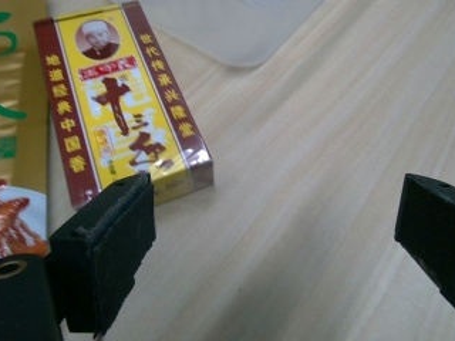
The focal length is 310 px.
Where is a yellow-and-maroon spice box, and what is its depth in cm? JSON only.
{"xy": [128, 134], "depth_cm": 13.7}
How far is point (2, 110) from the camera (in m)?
0.158
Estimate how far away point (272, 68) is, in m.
0.197
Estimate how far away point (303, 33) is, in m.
0.217
